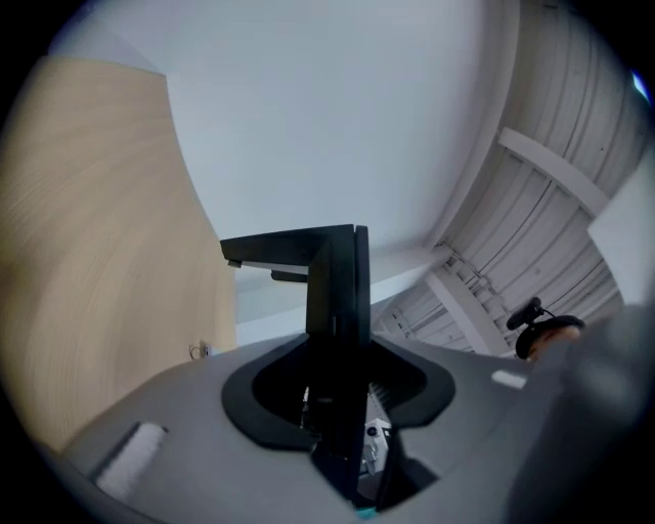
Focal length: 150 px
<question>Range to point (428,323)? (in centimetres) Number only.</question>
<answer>225.0</answer>
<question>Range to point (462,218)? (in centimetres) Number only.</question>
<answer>128.4</answer>
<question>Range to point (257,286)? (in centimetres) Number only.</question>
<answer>110.6</answer>
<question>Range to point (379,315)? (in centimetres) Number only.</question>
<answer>305.7</answer>
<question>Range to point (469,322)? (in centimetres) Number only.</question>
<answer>122.6</answer>
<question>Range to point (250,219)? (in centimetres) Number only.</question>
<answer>72.0</answer>
